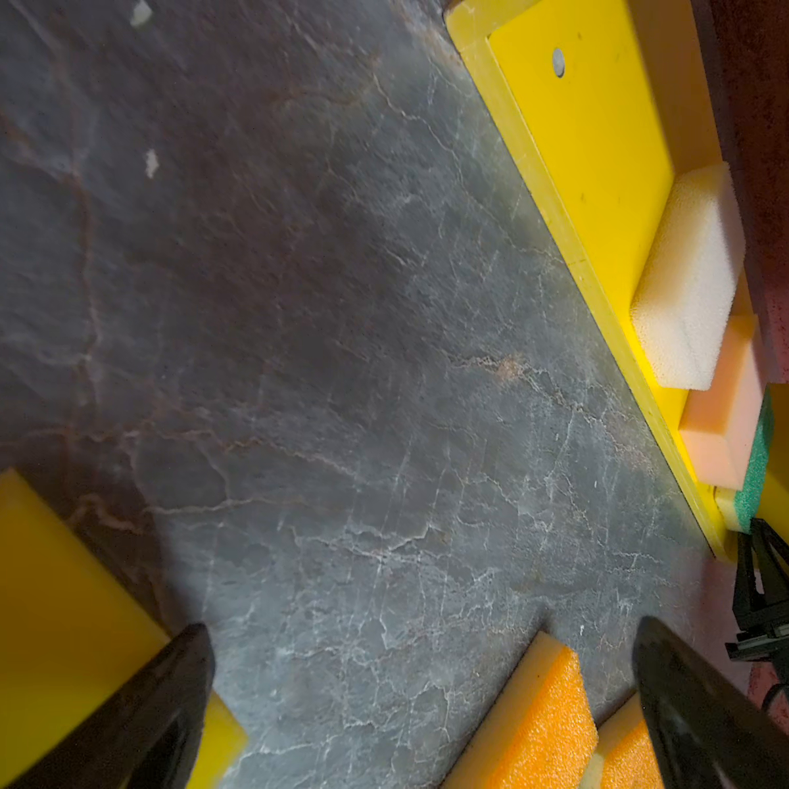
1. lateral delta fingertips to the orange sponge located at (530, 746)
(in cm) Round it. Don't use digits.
right five centimetres
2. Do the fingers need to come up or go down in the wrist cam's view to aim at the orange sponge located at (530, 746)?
down
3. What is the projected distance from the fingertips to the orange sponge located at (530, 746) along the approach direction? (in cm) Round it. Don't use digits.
four centimetres
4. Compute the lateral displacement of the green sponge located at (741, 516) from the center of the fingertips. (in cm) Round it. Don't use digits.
right twenty-eight centimetres
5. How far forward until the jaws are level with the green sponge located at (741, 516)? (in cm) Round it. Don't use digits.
twenty-four centimetres
